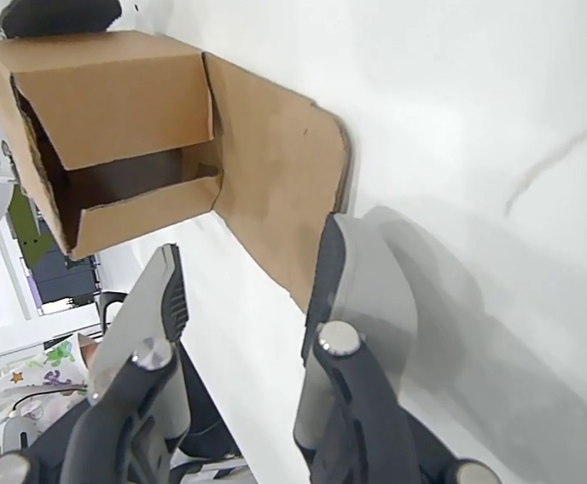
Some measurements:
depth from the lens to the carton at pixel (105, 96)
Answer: 0.147 meters
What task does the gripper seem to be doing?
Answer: Moving the flap of a cardboard box
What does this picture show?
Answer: A two-fingered gripper reaches toward the flap of an open cardboard box on a white surface, with a cluttered room visible at the left.
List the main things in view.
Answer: Cardboard box, gripper fingers, white surface, dark object behind the box, colorful patterned fabric
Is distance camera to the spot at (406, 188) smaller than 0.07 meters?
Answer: no
